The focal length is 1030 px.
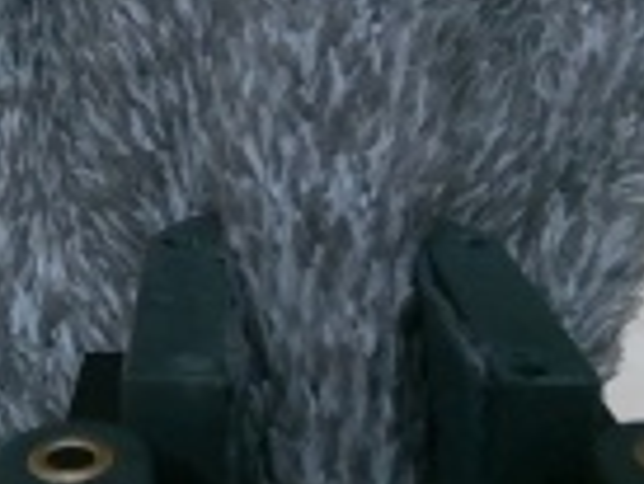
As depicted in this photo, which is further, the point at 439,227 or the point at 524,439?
the point at 439,227

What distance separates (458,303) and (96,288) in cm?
4.1

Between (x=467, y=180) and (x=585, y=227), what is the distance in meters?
0.018

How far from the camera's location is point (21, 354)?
0.348 feet

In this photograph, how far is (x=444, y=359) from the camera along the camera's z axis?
0.084 m

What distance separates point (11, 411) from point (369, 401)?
0.134ft

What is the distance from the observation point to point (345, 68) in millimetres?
104

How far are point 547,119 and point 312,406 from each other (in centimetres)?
4.8

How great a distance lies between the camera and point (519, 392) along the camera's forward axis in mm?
75

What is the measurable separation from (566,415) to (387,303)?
0.073 feet

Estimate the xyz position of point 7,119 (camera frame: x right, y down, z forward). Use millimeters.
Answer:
(-38, -15, 121)

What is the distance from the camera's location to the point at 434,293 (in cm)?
8.9

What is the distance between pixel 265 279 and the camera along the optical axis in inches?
3.67

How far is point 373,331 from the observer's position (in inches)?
3.61

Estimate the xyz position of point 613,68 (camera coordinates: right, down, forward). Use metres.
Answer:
(0.035, -0.021, 0.126)

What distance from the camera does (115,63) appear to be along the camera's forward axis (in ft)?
0.382

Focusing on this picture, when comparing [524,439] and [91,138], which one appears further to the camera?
[91,138]

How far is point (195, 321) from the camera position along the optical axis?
80 mm

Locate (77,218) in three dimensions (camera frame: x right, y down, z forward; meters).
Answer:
(-0.027, -0.003, 0.111)
